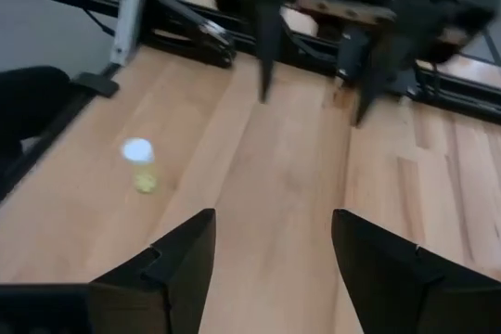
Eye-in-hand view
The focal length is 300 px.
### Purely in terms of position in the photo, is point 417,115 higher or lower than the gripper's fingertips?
In the photo, point 417,115 appears higher than the gripper's fingertips.

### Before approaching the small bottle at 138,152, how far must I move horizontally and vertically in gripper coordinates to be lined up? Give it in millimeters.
You'd move 113 mm to the left and 28 mm down.

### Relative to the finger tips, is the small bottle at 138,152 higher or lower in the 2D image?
The small bottle at 138,152 is higher in the 2D image.

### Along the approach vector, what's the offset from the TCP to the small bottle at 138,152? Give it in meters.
0.167 m in the pointing direction.

